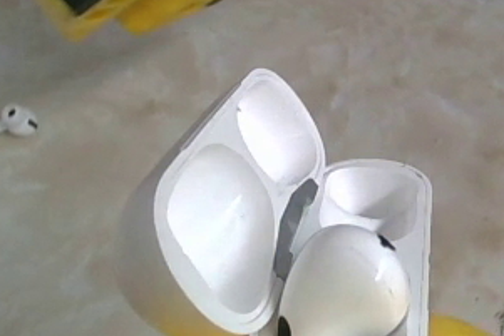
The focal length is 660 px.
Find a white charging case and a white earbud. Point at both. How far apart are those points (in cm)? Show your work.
White charging case: at (200, 266), depth ≈ 7.6 cm
White earbud: at (345, 296), depth ≈ 7.5 cm
Gap in the image plane ≈ 1.7 cm
Depth gap = 7.6 − 7.5 = 0.1 cm
Total distance = √(gap in the image plane² + depth gap²) = √(1.7² + 0.1²) = 1.7 cm
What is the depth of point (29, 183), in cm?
33.3
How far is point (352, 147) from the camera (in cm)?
40.0
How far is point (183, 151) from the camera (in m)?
0.083
